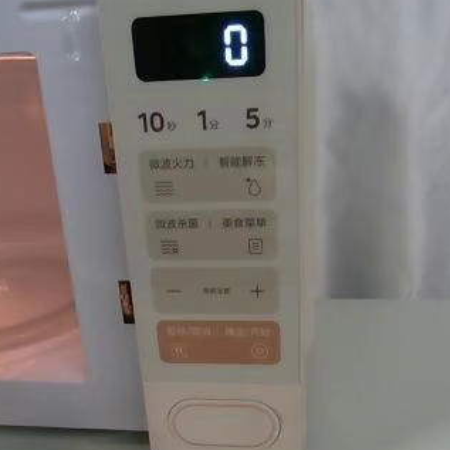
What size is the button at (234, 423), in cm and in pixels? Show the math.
Physical size ~ 5.7 cm
Edges: (169, 423), (280, 423)
Size in the image = 280 - 169 = 111 px
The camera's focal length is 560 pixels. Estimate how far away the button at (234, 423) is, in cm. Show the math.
Depth = focal length * physical size / size in the image = 560 * 5.7 / 111 = 28.8 cm
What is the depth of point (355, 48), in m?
0.54
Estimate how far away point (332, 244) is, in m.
0.61
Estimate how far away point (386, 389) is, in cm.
38.6
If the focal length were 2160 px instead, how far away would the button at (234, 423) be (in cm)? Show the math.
Depth = focal length * physical size / size in the image = 2160 * 5.7 / 111 = 110.9 cm
